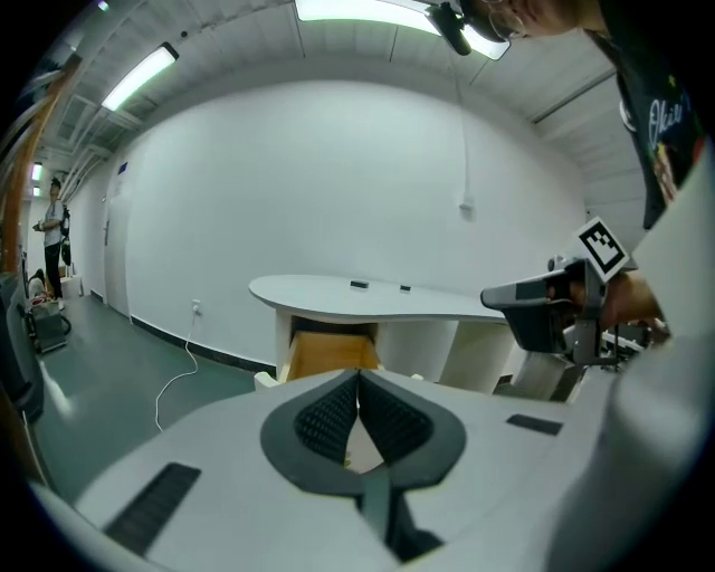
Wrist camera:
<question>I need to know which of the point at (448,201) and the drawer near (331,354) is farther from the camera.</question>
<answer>the point at (448,201)</answer>
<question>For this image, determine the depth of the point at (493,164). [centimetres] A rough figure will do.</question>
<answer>around 86 cm</answer>
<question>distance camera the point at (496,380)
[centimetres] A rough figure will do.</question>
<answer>around 58 cm</answer>
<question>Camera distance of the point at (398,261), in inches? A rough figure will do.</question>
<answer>around 38 in</answer>
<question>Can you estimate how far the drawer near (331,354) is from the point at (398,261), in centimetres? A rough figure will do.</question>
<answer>around 66 cm</answer>
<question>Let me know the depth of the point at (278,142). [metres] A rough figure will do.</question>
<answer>around 0.84 m</answer>
